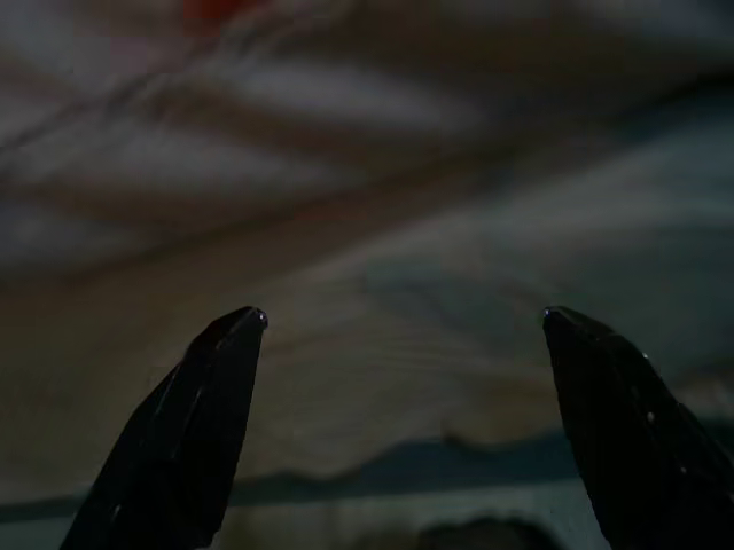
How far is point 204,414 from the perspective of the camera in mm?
77

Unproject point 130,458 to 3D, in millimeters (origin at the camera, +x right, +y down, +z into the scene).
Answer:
(-35, 27, 68)

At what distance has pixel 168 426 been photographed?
7.2 centimetres

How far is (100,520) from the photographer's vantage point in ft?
0.202

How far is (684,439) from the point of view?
2.66 inches

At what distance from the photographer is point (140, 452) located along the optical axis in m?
0.069

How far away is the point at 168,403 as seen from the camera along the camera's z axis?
75 millimetres

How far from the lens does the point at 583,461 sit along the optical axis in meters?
0.090

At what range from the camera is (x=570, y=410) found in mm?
96

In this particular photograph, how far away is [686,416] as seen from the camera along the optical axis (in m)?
0.071
